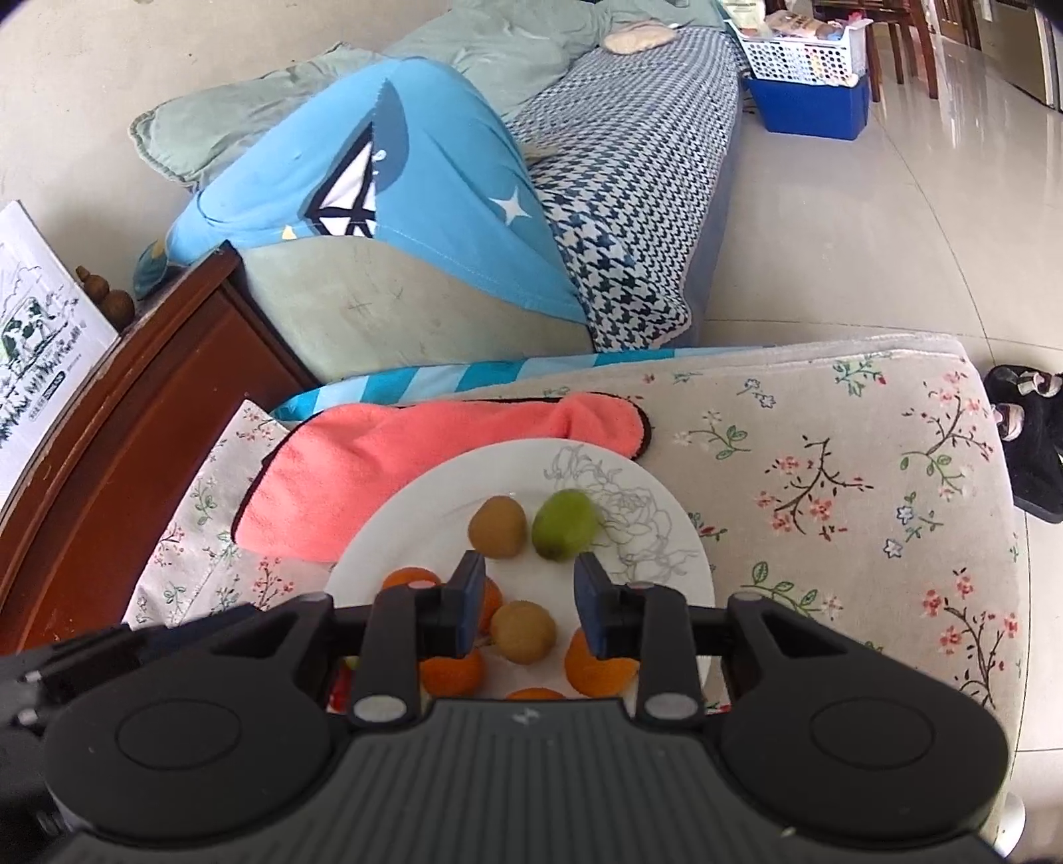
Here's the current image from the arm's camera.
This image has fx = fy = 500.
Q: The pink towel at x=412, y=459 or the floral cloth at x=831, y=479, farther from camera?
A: the pink towel
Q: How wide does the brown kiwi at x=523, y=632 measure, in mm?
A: 28 mm
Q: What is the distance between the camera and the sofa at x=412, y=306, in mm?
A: 374 mm
